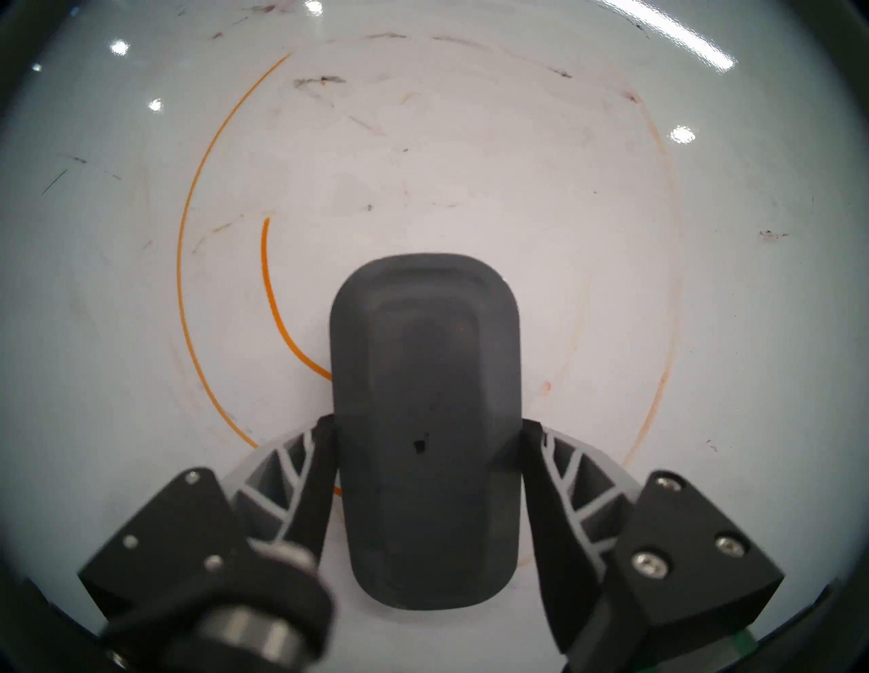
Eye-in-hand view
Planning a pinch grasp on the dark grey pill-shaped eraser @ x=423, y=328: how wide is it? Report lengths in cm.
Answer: 5.7 cm
